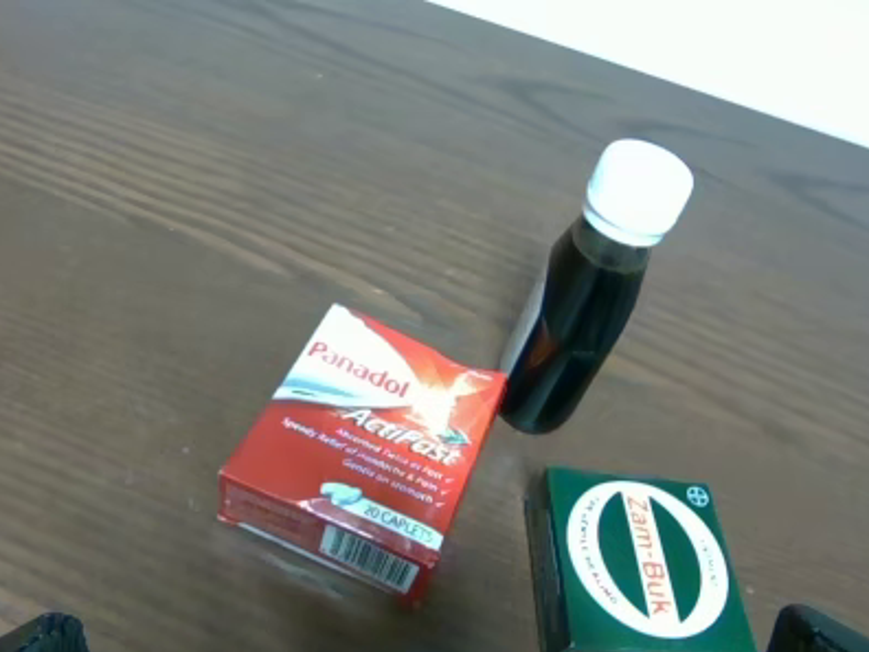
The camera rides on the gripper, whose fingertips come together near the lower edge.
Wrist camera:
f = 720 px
| range to the white cap @ 641,178 from gripper tips | 17.6 centimetres. |
| the dark bottle @ 584,297 distance (gripper tips) | 17.0 centimetres. |
| the green Zam-Buk box @ 637,596 along-axis distance ahead of gripper | 10.1 centimetres. |
